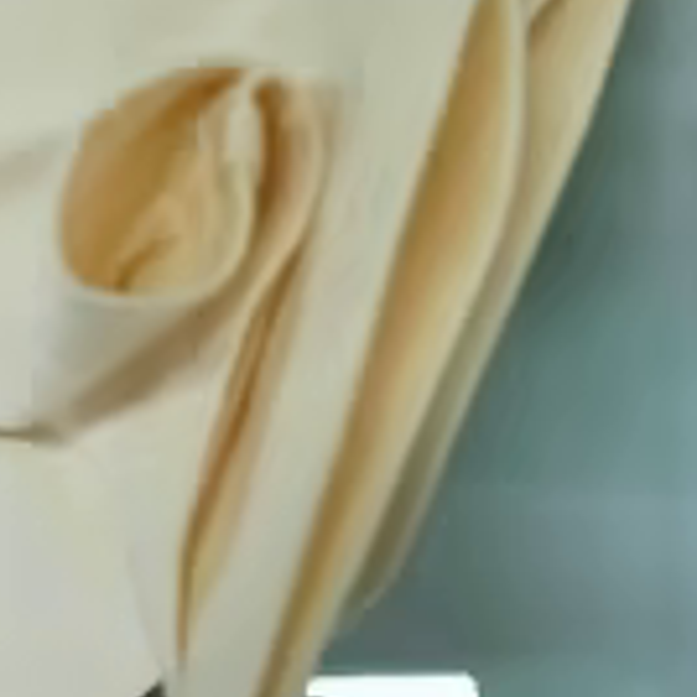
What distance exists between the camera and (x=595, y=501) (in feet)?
0.57

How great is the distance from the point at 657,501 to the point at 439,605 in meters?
0.04

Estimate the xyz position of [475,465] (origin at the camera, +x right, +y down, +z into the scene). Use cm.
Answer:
(1.9, 1.8, 18.1)

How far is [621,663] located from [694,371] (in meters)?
0.05

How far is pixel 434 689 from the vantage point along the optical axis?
208 millimetres

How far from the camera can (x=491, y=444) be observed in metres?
0.18

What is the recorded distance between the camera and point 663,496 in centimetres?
16.9

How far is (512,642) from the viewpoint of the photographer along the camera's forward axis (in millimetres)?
194

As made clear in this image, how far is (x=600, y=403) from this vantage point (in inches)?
6.61

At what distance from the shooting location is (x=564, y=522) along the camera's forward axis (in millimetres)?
179

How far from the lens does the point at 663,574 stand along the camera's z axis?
17.4 centimetres

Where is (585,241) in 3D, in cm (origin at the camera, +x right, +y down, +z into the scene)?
(3.0, -1.3, 15.8)

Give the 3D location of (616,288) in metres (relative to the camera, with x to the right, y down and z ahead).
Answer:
(0.034, -0.007, 0.159)

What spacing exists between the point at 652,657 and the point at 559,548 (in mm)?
21

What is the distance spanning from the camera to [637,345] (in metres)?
0.16
